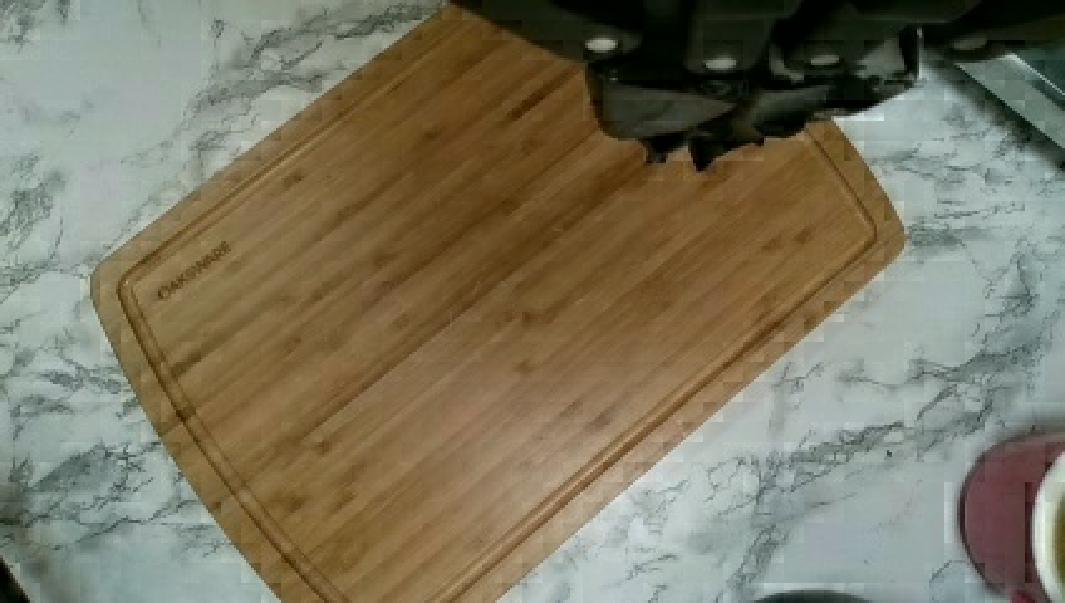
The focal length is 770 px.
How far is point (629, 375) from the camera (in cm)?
44.0
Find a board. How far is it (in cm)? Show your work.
Position in the image: (478, 350)
Edges: (345, 81), (639, 473)
Apparent size = sqrt((639 - 345)**2 + (473 - 81)**2) = 490 px
Real size ~ 29.4 cm
Distance = focal length * real size / apparent size = 770 * 29.4 / 490 = 46.2 cm
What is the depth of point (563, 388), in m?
0.44
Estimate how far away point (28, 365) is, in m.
0.45
